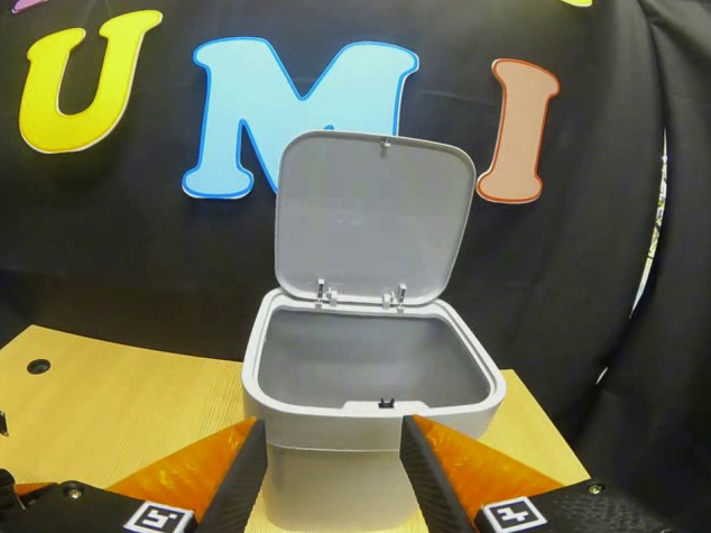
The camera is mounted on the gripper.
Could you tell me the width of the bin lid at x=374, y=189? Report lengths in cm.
18.8 centimetres
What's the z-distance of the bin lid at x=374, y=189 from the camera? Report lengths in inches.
12.8 inches
